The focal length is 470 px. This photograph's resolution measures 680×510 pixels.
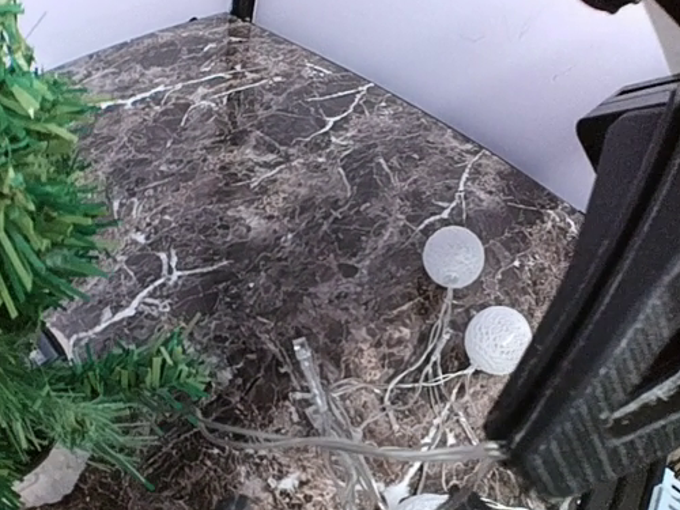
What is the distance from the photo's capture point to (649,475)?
0.298m

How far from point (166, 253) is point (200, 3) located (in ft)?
1.752

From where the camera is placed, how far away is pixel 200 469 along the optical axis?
0.247 metres

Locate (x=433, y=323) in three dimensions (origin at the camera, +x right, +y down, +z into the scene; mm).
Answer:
(73, 53, 358)

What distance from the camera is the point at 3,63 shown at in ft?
0.272

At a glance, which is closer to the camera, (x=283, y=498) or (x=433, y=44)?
(x=283, y=498)

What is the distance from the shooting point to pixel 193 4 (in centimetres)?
65.9

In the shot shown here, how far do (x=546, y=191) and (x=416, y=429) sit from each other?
14.29 inches

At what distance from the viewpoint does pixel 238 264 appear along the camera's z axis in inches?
13.88

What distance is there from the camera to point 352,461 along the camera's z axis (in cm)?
27.1

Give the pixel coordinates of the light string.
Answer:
(325, 442)

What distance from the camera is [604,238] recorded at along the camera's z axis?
0.076 m

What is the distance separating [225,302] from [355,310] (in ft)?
0.318

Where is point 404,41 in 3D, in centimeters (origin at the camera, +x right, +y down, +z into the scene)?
(9.3, -31.0, 62.6)

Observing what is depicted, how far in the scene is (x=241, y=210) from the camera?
1.282 feet

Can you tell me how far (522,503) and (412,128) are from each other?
0.425 meters

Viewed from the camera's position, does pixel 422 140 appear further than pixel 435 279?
Yes

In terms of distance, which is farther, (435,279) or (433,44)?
(433,44)
